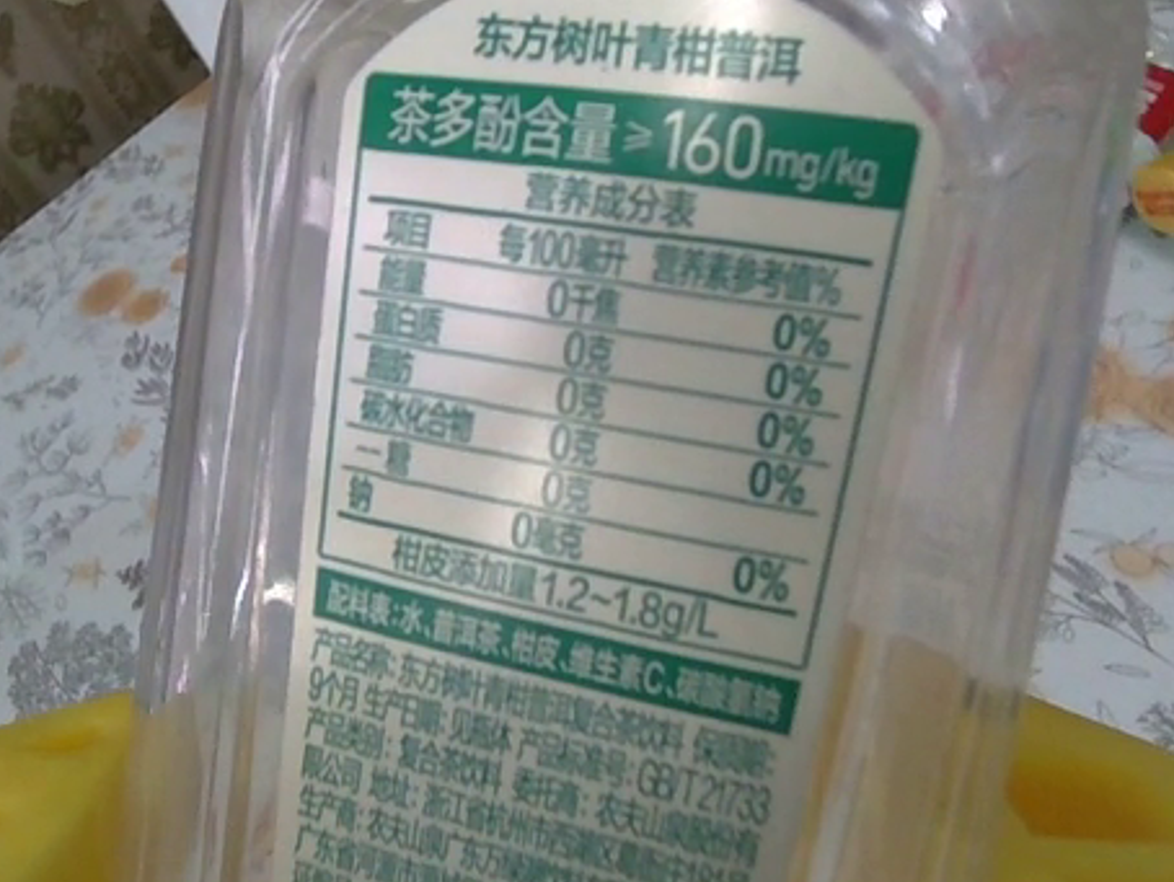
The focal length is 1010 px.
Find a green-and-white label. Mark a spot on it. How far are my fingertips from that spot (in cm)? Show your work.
Where the fingertips would meet: at (480, 725), depth ≈ 9.3 cm
Green-and-white label: at (629, 184), depth ≈ 5.2 cm
Ahead = object depth - fingertip depth = 5.2 - 9.3 = -4.1 cm
Right of the fingertips ≈ 0.7 cm
Down from the fingertips ≈ -4.4 cm
Total distance = √(ahead² + right² + down²) = √((-4.1)² + 0.7² + (-4.4)²) = 6.1 cm
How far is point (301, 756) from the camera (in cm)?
5.9
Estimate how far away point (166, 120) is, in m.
0.75
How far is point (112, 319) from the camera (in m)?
0.60
